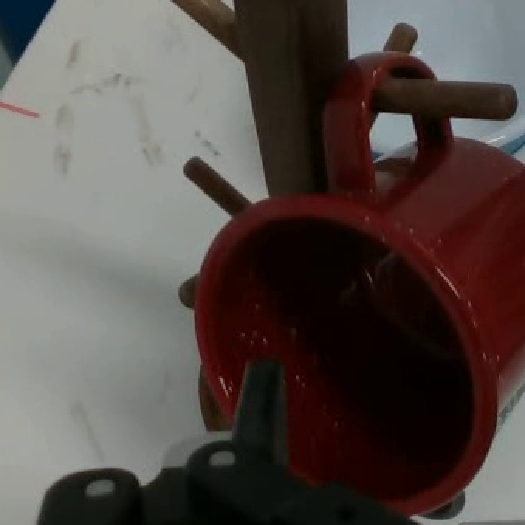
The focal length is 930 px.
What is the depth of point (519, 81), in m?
0.510
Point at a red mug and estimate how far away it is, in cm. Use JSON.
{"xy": [409, 293], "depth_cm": 33.5}
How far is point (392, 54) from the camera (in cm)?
27.4
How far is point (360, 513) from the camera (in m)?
0.115
